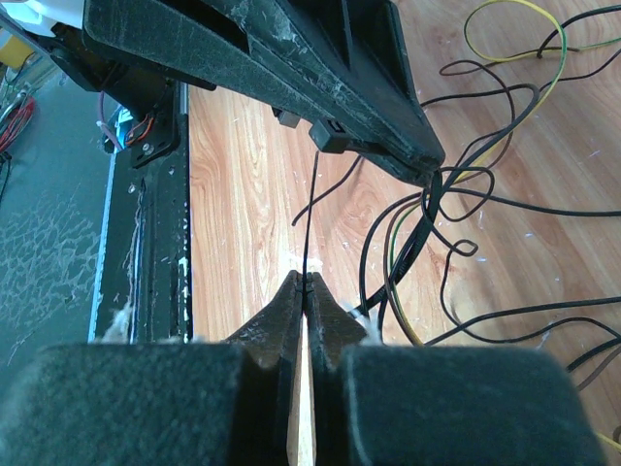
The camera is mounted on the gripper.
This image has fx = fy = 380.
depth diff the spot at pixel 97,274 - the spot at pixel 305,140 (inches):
2.7
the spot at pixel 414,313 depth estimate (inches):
9.2
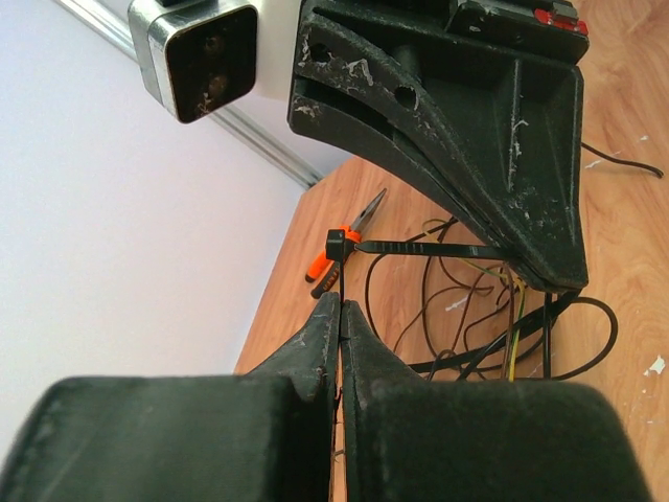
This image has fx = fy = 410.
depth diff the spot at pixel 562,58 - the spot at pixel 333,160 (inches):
-27.1
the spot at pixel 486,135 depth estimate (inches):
5.5
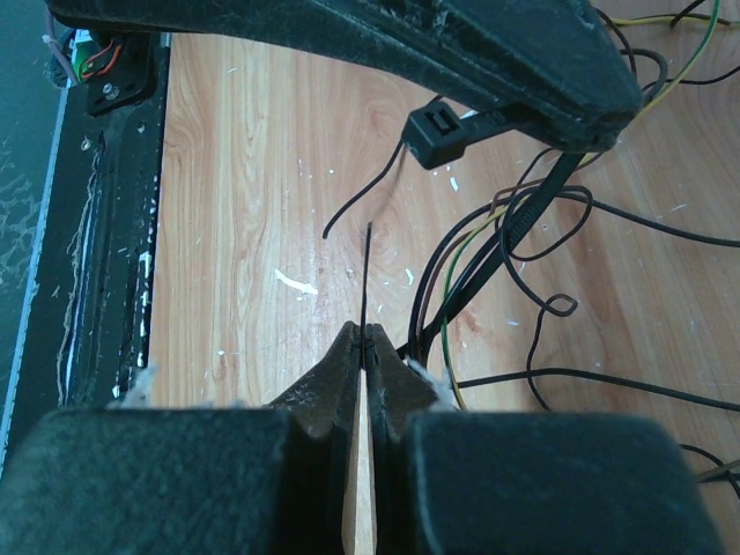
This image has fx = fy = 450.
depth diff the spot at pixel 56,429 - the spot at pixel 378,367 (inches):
-2.7
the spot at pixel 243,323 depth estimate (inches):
10.7
